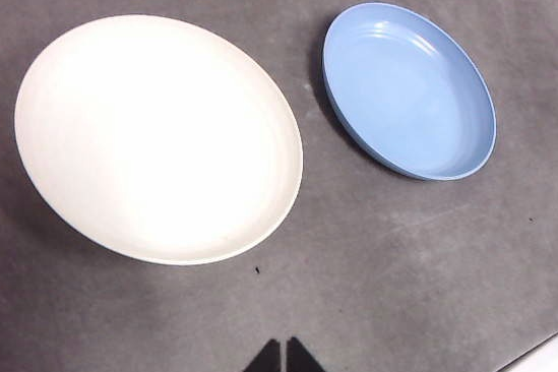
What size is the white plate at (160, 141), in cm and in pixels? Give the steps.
Physical size ≈ 19.9 cm
Edges: (26, 74), (291, 206)
Apparent size = sqrt((291 - 26)^2 + (206 - 74)^2) = 296 px
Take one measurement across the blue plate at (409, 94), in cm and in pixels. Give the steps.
Physical size ≈ 20.2 cm
Edges: (334, 20), (481, 166)
Apparent size = sqrt((481 - 334)^2 + (166 - 20)^2) = 207 px
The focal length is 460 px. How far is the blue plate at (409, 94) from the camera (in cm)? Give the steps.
Distance = focal length * physical size / apparent size = 460 * 20.2 / 207 = 44.9 cm
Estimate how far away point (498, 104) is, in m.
0.542
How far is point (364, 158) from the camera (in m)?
0.431
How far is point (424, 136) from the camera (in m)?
0.466
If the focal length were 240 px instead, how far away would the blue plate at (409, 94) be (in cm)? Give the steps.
Distance = focal length * physical size / apparent size = 240 * 20.2 / 207 = 23.4 cm
